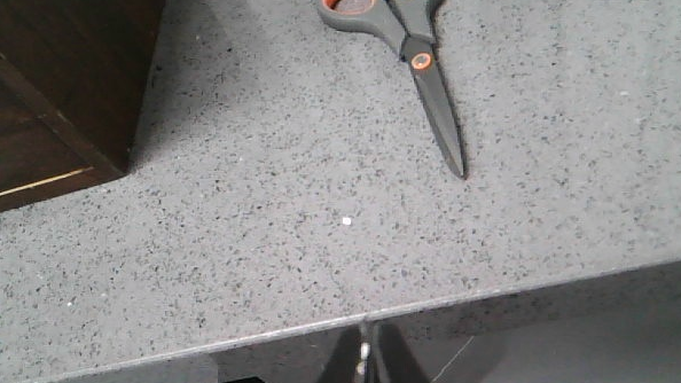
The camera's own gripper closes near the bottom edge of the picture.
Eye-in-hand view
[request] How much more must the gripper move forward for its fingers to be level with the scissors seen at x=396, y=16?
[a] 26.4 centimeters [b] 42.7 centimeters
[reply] [a] 26.4 centimeters
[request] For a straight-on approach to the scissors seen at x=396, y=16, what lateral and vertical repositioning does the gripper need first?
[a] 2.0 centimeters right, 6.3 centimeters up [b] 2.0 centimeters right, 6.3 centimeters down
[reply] [a] 2.0 centimeters right, 6.3 centimeters up
